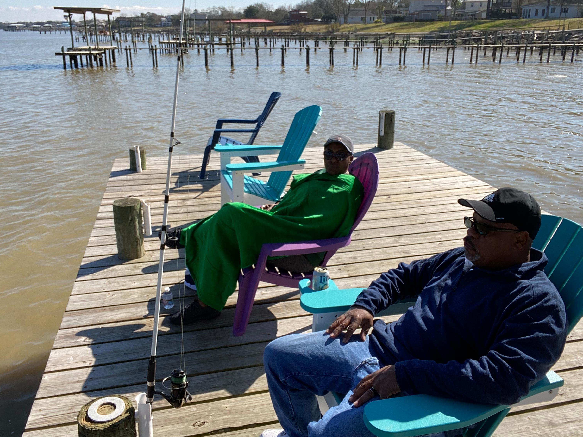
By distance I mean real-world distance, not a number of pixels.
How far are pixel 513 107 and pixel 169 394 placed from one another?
1695 centimetres

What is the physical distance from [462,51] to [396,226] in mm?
45630

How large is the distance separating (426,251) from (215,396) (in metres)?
2.39

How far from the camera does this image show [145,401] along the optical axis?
1.93 metres

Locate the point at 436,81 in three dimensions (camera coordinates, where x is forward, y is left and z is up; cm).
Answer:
(2496, -731, 693)

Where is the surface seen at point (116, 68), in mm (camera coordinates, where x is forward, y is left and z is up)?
(33757, 12048, 10325)

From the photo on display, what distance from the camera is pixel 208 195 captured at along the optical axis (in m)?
5.72

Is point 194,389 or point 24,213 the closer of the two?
point 194,389

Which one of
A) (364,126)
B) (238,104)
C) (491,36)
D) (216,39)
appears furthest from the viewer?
(216,39)

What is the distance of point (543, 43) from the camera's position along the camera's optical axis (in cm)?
4134

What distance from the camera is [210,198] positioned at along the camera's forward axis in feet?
18.4

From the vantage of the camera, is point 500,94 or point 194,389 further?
point 500,94

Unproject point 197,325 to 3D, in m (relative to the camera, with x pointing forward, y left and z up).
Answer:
(3.16, 0.59, -0.67)

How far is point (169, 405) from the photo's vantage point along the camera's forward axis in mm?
2496

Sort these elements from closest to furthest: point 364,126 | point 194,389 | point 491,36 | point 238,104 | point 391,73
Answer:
point 194,389
point 364,126
point 238,104
point 391,73
point 491,36

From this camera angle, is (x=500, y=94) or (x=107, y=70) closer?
(x=500, y=94)

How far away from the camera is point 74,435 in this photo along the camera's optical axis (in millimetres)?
2296

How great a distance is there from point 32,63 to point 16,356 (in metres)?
40.4

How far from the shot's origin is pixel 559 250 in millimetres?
2031

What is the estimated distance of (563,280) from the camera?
6.19ft

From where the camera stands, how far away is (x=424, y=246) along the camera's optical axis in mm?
4366

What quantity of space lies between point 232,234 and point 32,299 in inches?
129

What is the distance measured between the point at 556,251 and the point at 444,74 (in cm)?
2831
